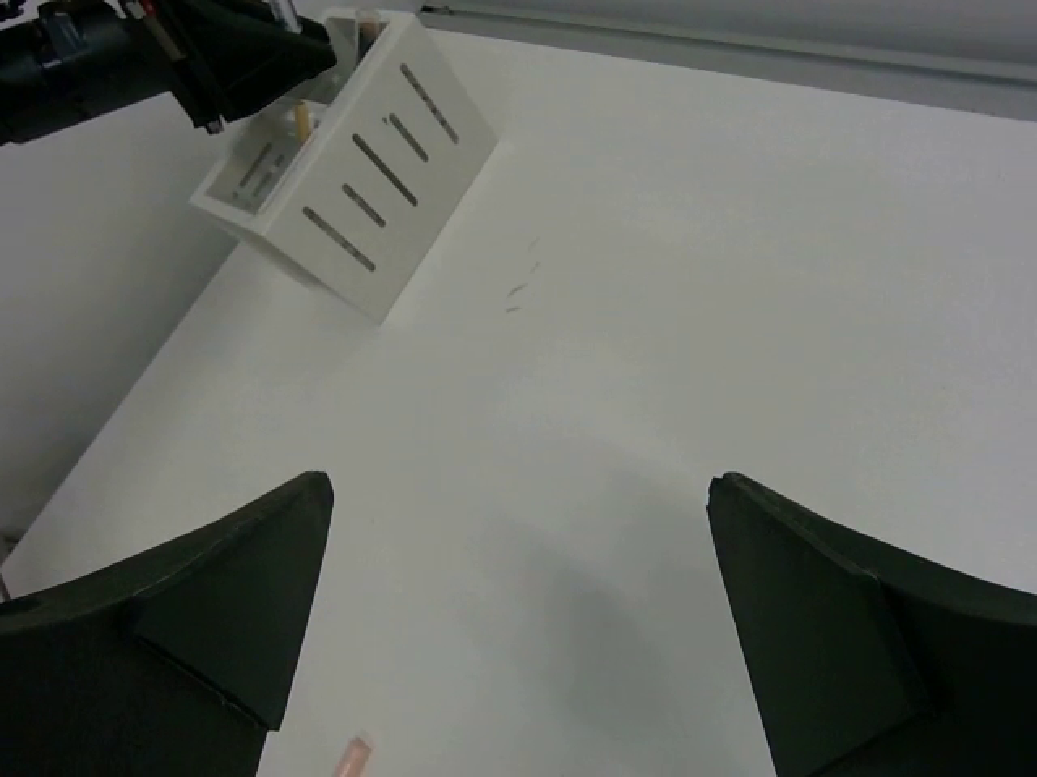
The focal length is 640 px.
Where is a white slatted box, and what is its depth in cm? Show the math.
Pixel: (350, 203)
Opposite edges: (286, 260), (430, 37)
Span in pixels = sqrt((430 - 286)^2 + (260 - 37)^2) = 265 px
Actual span ≈ 19.1 cm
Depth = focal length * actual span / span in pixels = 640 * 19.1 / 265 = 46.1 cm
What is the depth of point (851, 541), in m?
0.099
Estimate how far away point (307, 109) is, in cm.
41.9
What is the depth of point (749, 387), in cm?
36.5
